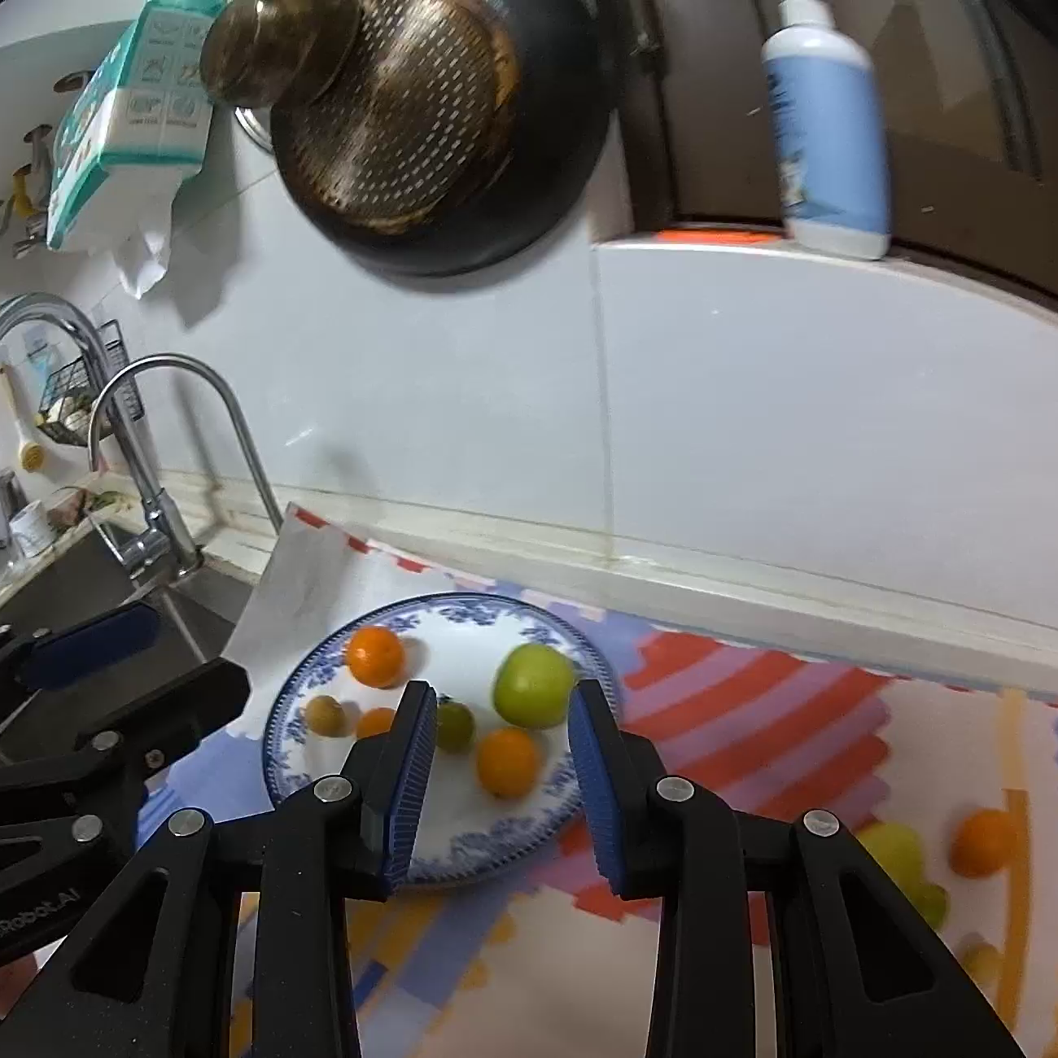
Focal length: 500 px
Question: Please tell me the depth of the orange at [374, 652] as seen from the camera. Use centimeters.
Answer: 30.8 centimeters

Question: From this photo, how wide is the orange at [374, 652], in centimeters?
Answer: 3.8 centimeters

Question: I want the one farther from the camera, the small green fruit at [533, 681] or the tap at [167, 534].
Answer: the tap

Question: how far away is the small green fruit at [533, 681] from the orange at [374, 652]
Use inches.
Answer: 4.2 inches

